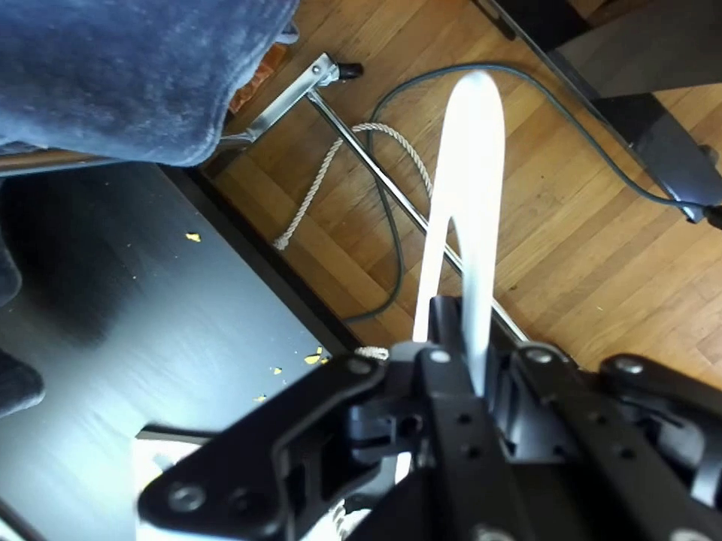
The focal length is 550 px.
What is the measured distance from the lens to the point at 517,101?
93.1cm

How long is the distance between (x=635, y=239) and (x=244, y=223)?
695 millimetres

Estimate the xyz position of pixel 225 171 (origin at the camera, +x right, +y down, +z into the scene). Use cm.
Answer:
(-24.6, -18.0, 99.9)

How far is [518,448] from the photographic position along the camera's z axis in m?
0.122

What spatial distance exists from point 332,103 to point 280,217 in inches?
8.81

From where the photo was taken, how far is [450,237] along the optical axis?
953mm

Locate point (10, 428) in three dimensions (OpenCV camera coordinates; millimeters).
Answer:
(-418, 189, 650)

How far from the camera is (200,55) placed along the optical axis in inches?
12.19

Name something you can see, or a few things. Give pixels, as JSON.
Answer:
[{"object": "white hanger", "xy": [477, 143]}]

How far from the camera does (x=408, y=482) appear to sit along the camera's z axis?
9.1cm

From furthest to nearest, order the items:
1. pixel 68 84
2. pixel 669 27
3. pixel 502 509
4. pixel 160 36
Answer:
pixel 669 27 → pixel 160 36 → pixel 68 84 → pixel 502 509

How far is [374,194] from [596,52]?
432 millimetres

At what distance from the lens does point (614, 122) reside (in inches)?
32.08

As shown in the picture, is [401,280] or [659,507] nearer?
[659,507]

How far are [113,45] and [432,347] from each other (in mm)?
205

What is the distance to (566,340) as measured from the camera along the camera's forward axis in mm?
1026

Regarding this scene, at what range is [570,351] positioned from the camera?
1032 mm

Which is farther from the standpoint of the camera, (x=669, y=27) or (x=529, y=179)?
(x=529, y=179)
